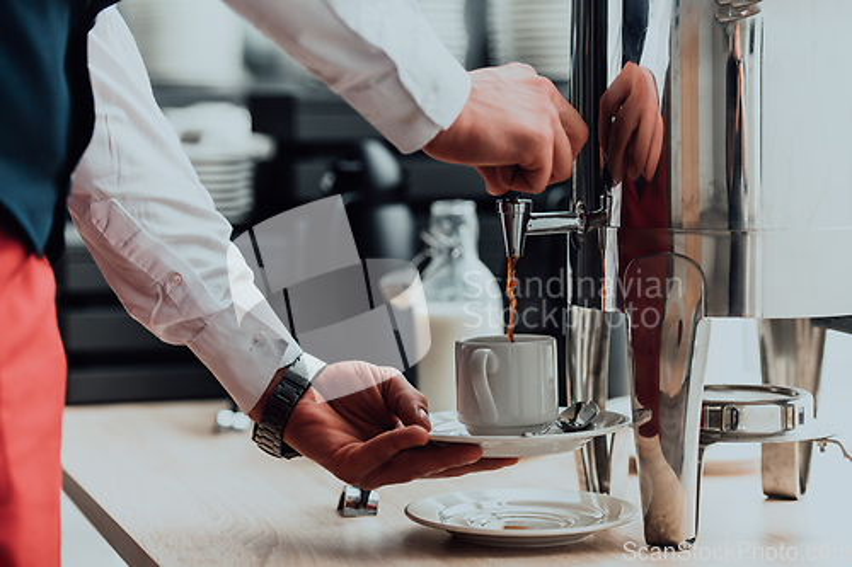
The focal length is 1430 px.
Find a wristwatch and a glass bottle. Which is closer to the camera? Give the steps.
Wristwatch: at (285, 406), depth ≈ 100.9 cm
Glass bottle: at (454, 297), depth ≈ 125.5 cm
Comparison: 100.9 < 125.5
Closer to the camera: wristwatch
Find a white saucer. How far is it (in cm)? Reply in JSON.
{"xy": [520, 515], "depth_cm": 96.1}
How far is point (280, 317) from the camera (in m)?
1.095
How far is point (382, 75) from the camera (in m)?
0.815
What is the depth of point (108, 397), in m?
1.575
